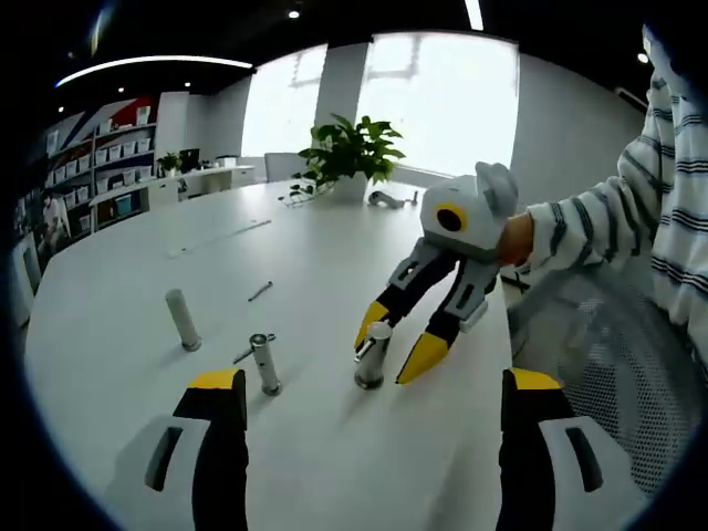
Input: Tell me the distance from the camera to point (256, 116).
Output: About 311.0 cm.
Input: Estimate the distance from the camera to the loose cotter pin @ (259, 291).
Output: About 29.3 cm.
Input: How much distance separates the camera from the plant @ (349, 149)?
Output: About 81.0 cm.
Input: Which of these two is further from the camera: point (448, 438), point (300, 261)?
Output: Point (300, 261).
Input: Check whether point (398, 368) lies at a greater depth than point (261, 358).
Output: Yes.
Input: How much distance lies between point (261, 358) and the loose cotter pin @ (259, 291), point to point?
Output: About 16.8 cm.
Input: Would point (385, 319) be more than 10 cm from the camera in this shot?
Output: Yes.
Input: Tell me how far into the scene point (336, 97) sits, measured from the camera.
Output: About 234.7 cm.
